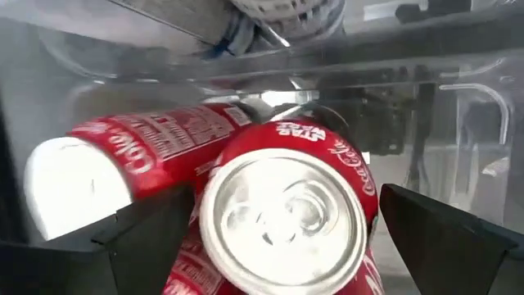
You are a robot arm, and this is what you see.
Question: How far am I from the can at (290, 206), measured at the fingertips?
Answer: Around 0.021 m, I'd say.

